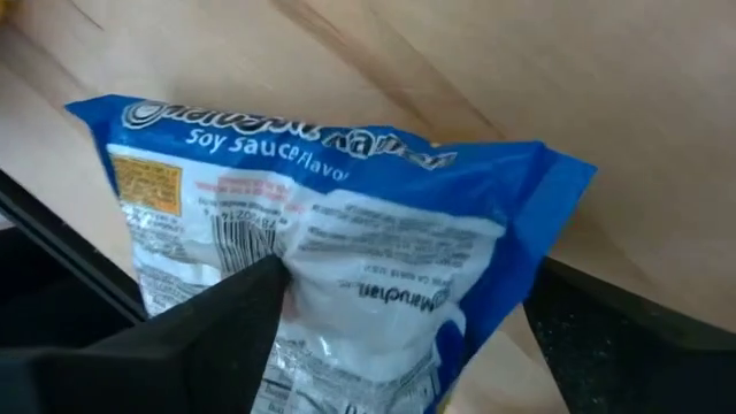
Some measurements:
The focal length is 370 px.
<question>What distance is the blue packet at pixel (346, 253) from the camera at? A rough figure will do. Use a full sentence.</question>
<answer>By my estimate, the blue packet at pixel (346, 253) is 3 inches from the camera.</answer>
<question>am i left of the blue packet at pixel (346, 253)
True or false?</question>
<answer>false</answer>
